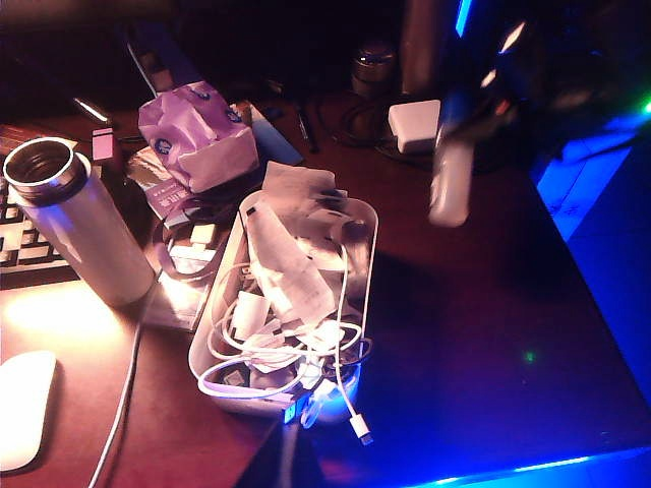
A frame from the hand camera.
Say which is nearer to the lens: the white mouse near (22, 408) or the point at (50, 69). The white mouse near (22, 408) is closer.
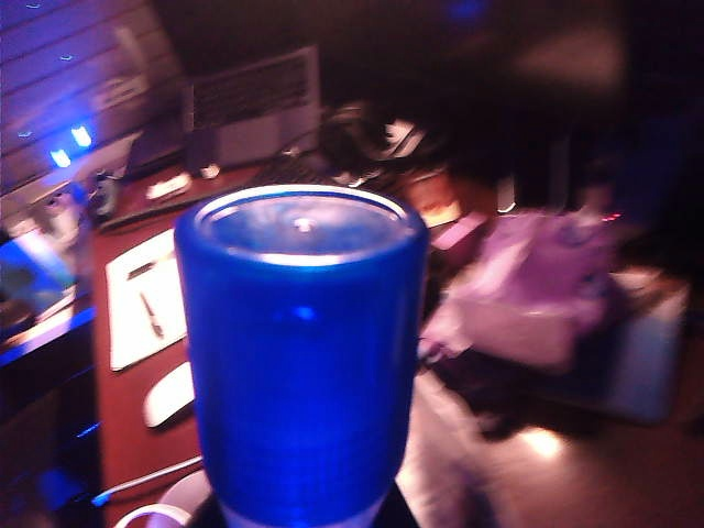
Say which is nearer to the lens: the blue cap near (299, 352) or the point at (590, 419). The blue cap near (299, 352) is closer.
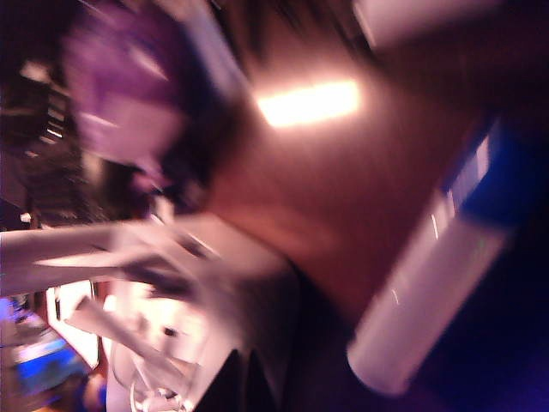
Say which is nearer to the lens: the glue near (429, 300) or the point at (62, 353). The glue near (429, 300) is closer.
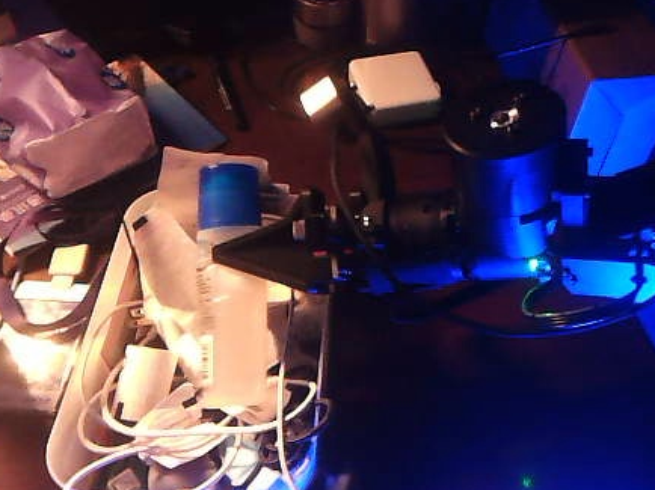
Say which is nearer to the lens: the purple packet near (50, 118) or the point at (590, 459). The point at (590, 459) is closer.
